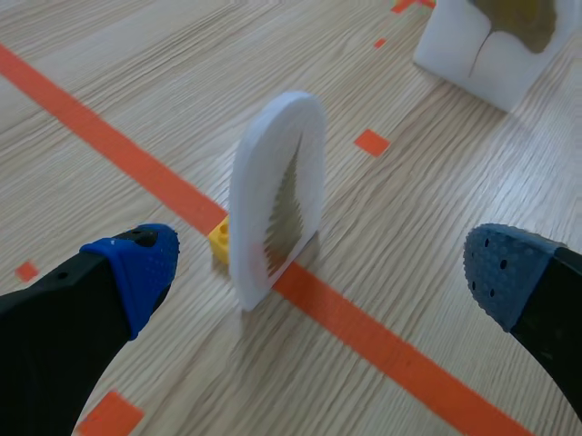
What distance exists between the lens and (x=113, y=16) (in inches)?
12.01

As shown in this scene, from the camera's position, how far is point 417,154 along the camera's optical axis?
0.800 feet

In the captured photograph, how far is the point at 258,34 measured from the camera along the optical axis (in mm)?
303

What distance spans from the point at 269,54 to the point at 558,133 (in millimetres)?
231

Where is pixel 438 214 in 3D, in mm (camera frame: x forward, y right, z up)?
(219, 89, 6)

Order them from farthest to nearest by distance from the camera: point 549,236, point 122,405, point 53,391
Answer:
point 549,236 > point 122,405 > point 53,391

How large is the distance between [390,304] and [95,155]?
0.659 feet

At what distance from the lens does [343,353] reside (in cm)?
17.4

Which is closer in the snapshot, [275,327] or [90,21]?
[275,327]

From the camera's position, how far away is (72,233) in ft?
0.648

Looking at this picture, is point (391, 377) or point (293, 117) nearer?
point (293, 117)

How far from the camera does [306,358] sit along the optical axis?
0.562 ft

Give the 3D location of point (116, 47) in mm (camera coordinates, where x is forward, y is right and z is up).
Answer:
(283, -142, 142)

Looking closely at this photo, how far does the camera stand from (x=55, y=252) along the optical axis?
0.627ft

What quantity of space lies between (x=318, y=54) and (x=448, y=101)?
111 millimetres

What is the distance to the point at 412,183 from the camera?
231 mm

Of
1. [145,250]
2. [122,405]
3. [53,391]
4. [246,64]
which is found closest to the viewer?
[53,391]

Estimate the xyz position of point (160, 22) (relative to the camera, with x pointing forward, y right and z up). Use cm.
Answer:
(30.5, -11.5, 17.5)

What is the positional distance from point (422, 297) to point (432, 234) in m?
0.041

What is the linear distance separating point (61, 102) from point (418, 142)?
253mm

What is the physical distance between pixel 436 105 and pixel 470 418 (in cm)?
21.3

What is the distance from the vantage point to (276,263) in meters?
0.174

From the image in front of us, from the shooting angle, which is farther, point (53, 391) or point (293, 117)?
point (293, 117)
